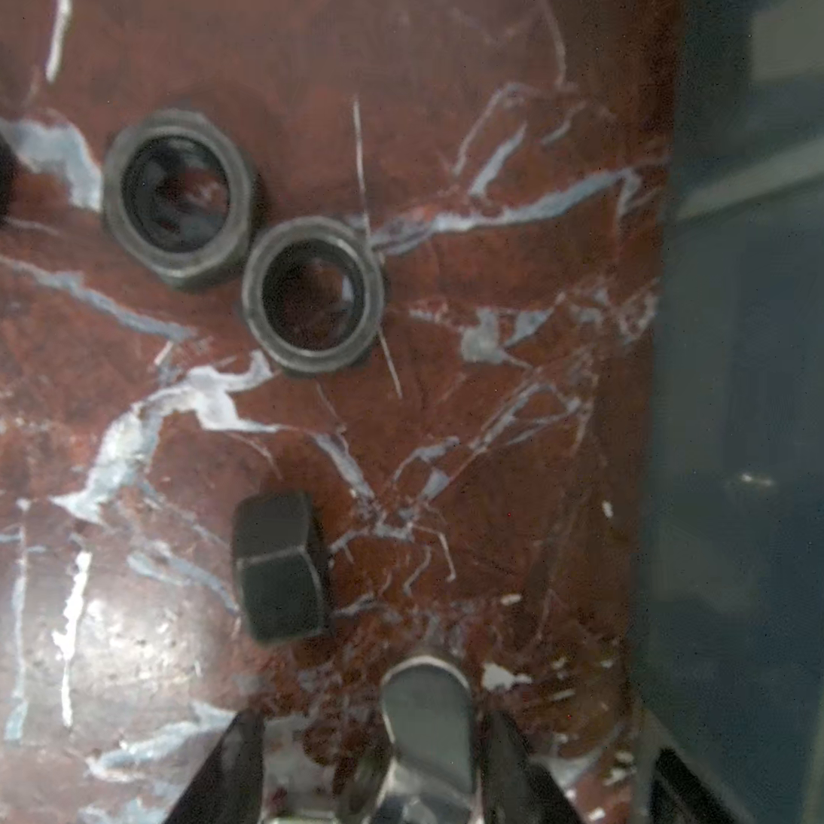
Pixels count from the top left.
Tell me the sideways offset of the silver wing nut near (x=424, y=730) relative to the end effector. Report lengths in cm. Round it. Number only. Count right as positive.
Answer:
1
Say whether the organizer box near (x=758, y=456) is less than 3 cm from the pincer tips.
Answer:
no
